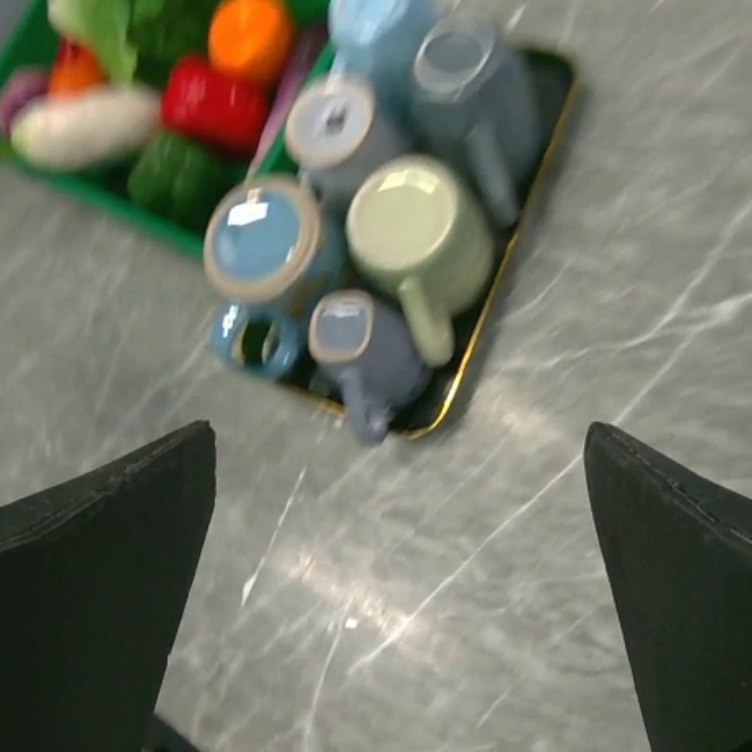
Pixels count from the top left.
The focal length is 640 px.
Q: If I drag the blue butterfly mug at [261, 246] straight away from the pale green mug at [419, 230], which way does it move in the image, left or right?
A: left
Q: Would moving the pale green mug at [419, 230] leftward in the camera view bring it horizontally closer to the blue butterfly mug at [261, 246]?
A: yes
